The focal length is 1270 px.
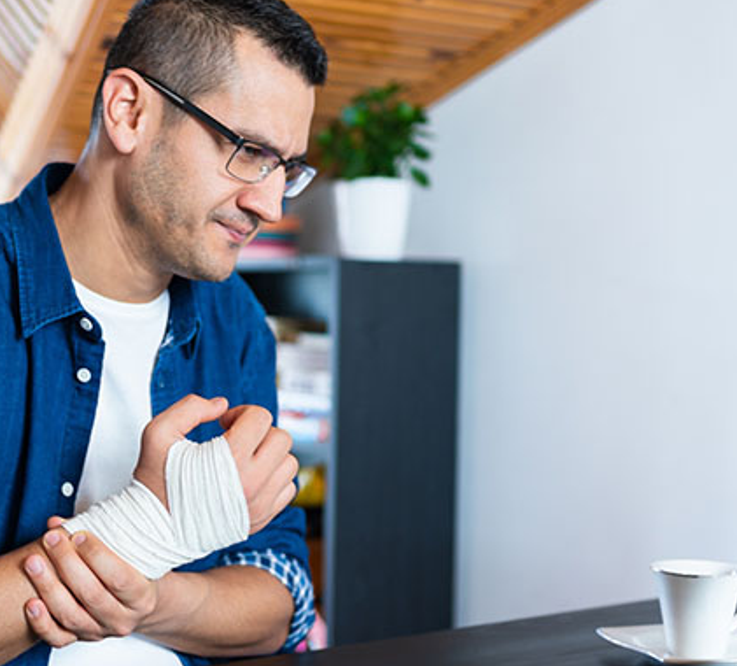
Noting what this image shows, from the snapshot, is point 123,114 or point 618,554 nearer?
point 123,114

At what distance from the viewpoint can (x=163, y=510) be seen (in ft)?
4.05

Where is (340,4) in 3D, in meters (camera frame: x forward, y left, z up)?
(3.00, 0.07, 0.77)

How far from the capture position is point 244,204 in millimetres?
1494

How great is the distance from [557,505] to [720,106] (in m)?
1.03

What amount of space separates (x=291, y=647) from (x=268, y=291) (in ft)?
8.22

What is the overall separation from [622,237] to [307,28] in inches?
64.1

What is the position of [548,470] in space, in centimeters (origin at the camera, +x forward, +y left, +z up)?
(319, -45, -34)

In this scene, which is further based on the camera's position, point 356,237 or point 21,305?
point 356,237

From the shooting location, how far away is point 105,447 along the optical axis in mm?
1503

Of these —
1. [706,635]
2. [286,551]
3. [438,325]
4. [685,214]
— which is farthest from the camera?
[438,325]

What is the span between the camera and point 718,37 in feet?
9.14

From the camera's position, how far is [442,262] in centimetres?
340

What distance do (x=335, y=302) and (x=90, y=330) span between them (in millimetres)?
1741

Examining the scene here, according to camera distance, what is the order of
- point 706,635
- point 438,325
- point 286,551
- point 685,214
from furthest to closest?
1. point 438,325
2. point 685,214
3. point 286,551
4. point 706,635

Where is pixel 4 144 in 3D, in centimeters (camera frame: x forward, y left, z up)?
(349, 101, 52)

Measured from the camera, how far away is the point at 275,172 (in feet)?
4.96

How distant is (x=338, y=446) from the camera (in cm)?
318

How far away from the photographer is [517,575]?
10.8 feet

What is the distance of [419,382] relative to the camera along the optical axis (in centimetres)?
332

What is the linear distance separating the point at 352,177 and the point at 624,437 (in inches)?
36.9

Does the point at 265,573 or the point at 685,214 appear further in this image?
the point at 685,214

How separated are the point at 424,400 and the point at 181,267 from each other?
6.15 feet
